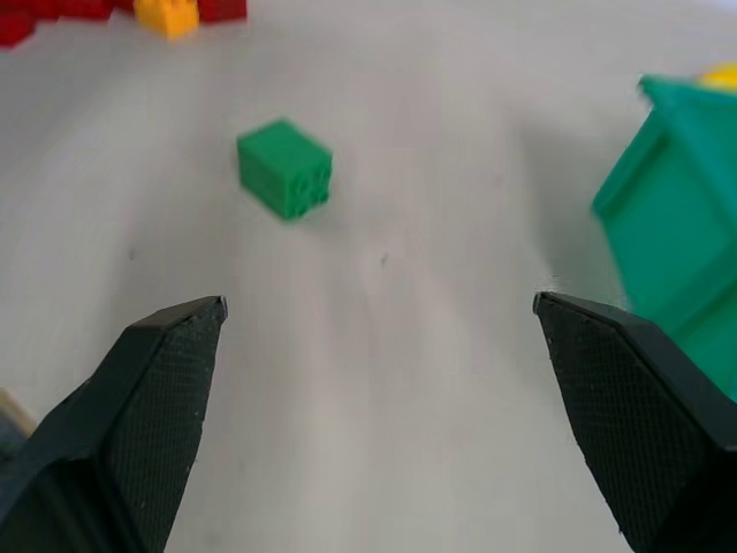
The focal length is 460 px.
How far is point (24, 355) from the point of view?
17.6 centimetres

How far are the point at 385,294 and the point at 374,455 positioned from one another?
78mm

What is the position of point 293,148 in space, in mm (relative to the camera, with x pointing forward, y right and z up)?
(233, -35, 64)

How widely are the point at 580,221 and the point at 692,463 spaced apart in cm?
24.8

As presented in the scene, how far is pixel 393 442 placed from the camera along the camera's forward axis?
174 millimetres

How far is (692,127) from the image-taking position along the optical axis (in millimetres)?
205

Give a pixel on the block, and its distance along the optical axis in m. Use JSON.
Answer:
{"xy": [286, 171], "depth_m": 0.222}

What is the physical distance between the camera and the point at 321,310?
21.1cm

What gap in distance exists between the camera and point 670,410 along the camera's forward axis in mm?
61

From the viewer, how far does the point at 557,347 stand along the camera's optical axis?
0.311 ft

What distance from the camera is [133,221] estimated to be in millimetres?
229

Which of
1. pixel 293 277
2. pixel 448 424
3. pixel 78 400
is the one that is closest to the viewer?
pixel 78 400

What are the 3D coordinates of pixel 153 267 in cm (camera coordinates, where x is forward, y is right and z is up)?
(21.2, -9.8, 0.2)

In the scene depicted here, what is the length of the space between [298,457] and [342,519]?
0.083ft

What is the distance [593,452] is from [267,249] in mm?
181

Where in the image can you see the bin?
(678, 232)

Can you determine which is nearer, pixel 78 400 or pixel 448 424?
pixel 78 400

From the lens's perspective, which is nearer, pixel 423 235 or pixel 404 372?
pixel 404 372

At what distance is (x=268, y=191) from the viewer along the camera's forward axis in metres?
0.236
